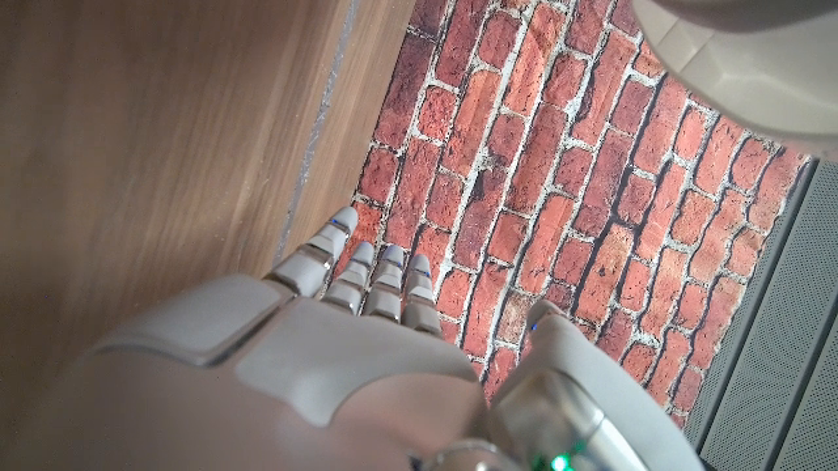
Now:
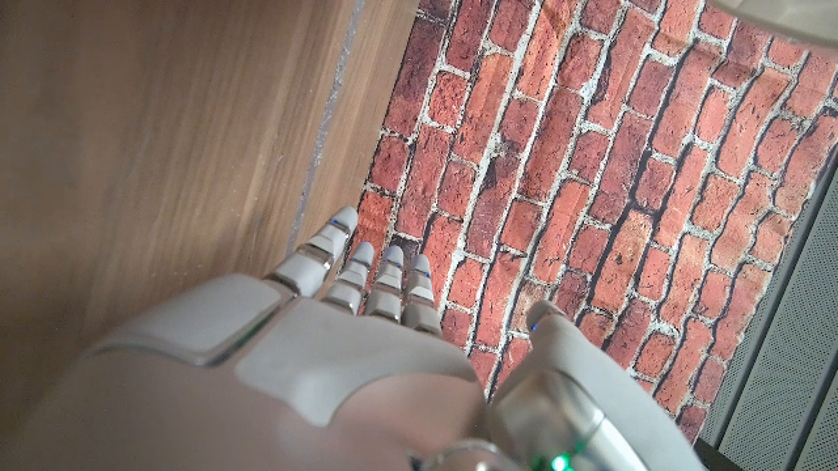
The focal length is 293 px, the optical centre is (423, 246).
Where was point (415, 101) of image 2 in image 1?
[405, 114]
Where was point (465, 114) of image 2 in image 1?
[454, 128]
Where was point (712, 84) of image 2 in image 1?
[690, 105]
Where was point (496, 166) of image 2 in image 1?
[484, 179]
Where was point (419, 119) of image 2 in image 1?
[409, 132]
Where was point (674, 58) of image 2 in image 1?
[654, 79]
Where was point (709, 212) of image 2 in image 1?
[687, 227]
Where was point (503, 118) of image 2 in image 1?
[490, 132]
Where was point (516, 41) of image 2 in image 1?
[503, 59]
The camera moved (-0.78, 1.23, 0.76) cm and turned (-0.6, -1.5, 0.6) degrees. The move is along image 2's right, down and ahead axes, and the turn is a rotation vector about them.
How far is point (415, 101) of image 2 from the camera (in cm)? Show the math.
In image 1: (405, 114)
Lens distortion: small, but non-square pixels can throw off triangulation
Depth: about 50.9 cm
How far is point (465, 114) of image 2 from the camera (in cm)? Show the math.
In image 1: (454, 128)
Lens distortion: small, but non-square pixels can throw off triangulation
Depth: about 52.1 cm
